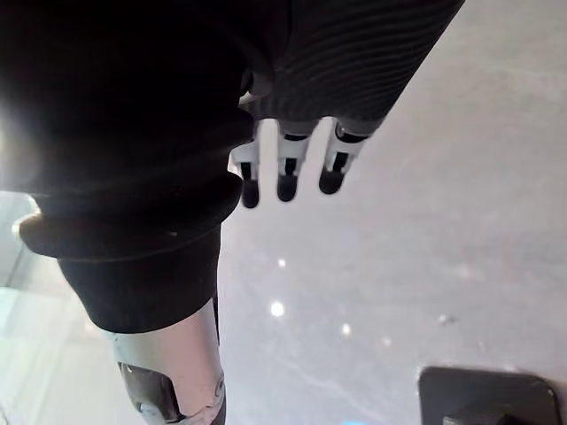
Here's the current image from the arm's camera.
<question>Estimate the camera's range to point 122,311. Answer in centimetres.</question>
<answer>6.7 cm</answer>
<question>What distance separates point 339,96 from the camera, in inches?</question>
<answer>2.9 in</answer>
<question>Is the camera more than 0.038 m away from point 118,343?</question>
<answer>yes</answer>
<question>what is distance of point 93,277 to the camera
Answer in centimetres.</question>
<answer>6.2 cm</answer>
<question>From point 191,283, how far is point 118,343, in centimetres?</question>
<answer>2.5 cm</answer>
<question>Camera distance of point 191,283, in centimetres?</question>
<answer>7.2 cm</answer>
